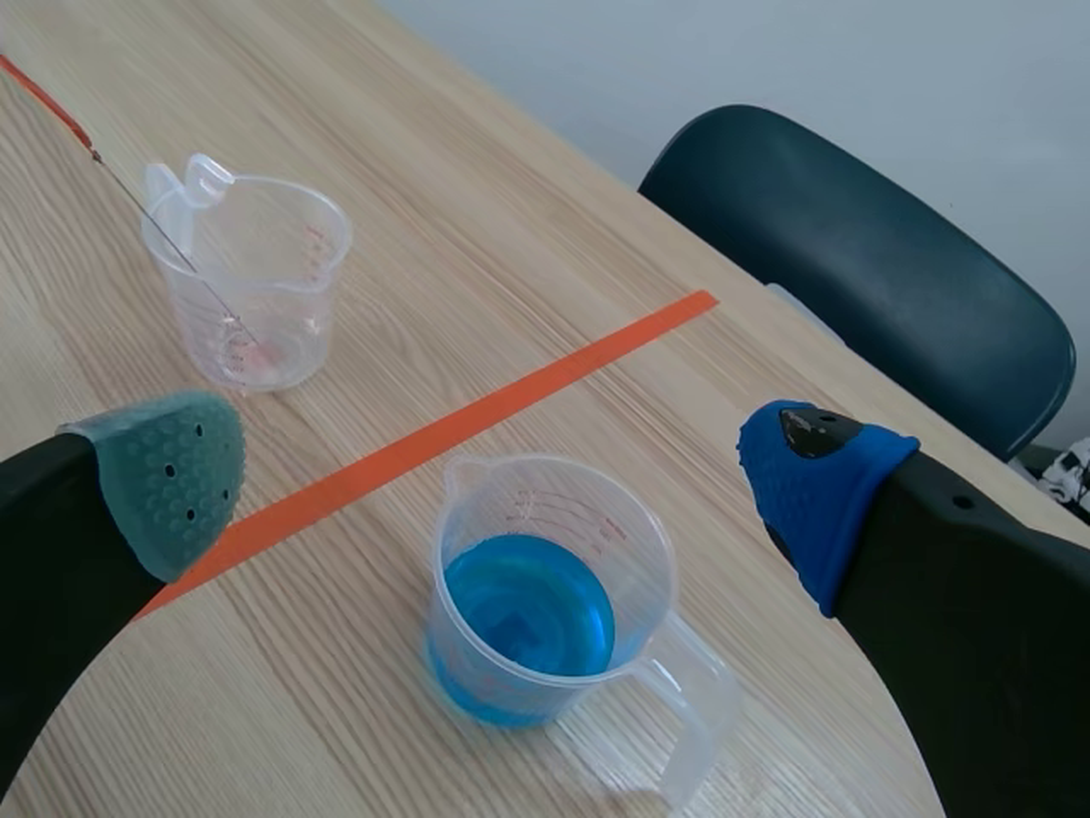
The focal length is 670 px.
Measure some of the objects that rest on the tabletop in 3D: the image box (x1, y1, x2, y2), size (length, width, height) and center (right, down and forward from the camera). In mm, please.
clear plastic measuring cup: [427, 455, 741, 808]; [151, 86, 86]; [20, 92, 281] mm

